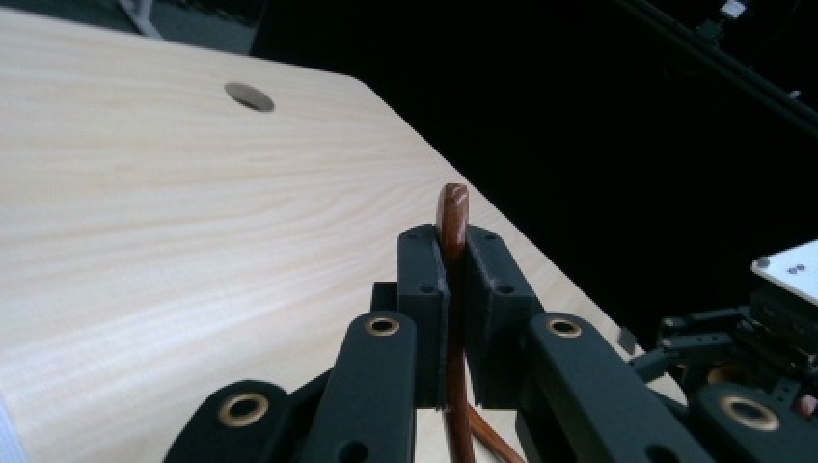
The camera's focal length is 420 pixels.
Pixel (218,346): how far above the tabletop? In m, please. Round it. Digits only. 0.00
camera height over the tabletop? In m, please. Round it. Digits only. 0.20
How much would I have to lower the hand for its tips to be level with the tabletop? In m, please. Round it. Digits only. 0.14
